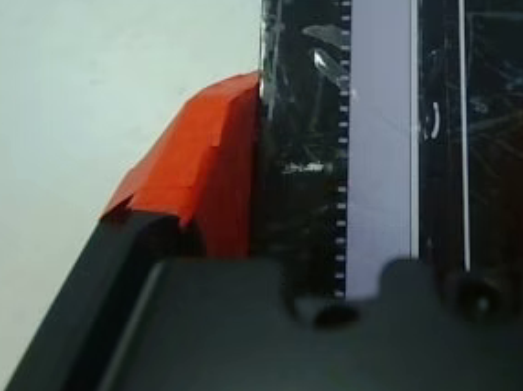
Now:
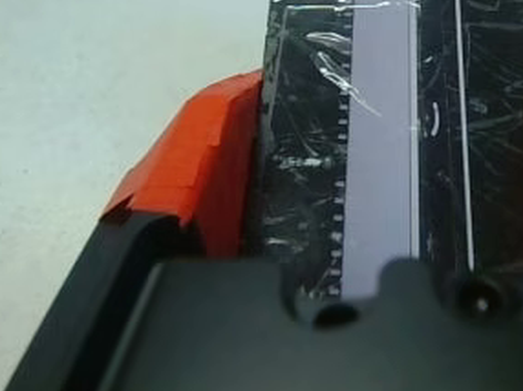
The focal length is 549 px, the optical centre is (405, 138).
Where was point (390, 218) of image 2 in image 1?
moved
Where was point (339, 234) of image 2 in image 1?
moved
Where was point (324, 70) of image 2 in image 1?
moved
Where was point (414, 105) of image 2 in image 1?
moved
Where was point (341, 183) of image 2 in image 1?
moved
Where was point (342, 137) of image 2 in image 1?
moved
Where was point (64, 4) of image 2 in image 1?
out of view
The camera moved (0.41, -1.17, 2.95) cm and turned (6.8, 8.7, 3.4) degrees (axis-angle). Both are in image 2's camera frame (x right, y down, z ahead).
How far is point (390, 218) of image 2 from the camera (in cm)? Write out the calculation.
In image 1: it moved, so can't triangulate
Depth ≈ 10.3 cm
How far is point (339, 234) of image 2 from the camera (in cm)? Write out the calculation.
In image 1: it moved, so can't triangulate
Depth ≈ 10.2 cm
